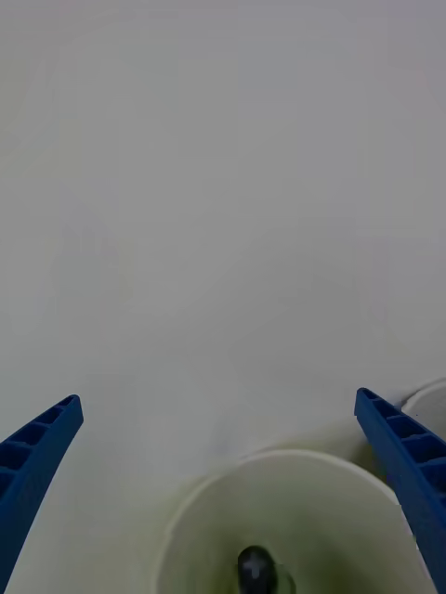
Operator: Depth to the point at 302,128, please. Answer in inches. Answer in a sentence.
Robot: The depth of the point at 302,128 is 11.3 inches.
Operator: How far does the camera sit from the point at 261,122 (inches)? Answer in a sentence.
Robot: Along the camera's viewing axis, the point at 261,122 is 11.0 inches out.
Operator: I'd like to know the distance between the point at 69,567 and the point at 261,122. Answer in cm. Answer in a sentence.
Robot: A string stretched from the point at 69,567 to the point at 261,122 would measure 42.7 centimetres.
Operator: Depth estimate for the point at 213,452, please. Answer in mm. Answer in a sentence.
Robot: The z-distance from the camera to the point at 213,452 is 330 millimetres.
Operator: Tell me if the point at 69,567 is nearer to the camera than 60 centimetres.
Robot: yes
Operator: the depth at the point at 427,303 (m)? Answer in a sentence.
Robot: The camera sees the point at 427,303 at a depth of 0.345 metres.
